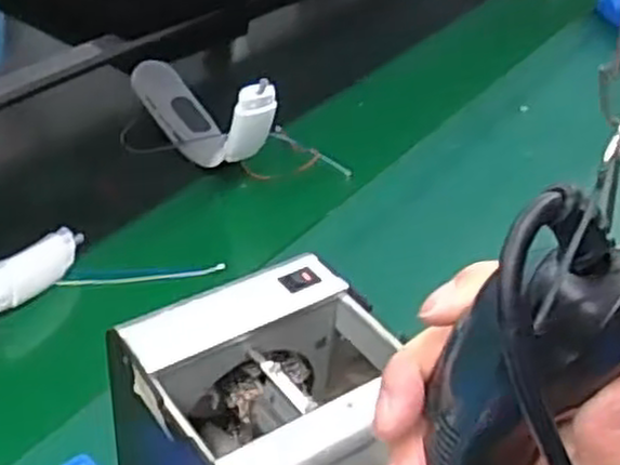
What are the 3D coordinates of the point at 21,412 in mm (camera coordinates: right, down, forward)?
(-231, 144, 654)

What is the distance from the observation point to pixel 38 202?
1640mm

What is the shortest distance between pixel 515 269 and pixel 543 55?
3.364 feet

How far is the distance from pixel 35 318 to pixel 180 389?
322 mm

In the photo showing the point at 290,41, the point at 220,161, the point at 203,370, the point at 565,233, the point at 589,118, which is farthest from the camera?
the point at 290,41

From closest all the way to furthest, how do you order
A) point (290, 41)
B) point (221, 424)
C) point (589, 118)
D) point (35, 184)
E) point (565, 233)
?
point (565, 233) → point (221, 424) → point (589, 118) → point (35, 184) → point (290, 41)

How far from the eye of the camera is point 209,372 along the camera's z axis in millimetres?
414

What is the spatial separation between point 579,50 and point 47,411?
918mm

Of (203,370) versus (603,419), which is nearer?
(603,419)

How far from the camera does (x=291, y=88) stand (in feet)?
7.149

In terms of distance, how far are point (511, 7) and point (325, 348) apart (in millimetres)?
973

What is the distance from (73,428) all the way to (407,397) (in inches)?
13.34

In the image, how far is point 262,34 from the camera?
7.025 ft

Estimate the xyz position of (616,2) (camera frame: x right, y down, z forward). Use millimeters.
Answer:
(471, -354, 1282)

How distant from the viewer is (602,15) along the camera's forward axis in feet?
4.351

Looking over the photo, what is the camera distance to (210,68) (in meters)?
2.028

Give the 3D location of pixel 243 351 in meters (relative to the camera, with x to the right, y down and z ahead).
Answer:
(-0.034, 0.062, 0.427)

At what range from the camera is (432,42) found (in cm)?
123.5

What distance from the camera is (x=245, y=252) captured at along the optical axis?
2.681ft

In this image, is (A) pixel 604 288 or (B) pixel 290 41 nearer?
(A) pixel 604 288

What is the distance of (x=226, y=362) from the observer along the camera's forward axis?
1.380 ft

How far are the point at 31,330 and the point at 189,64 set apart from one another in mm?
1421
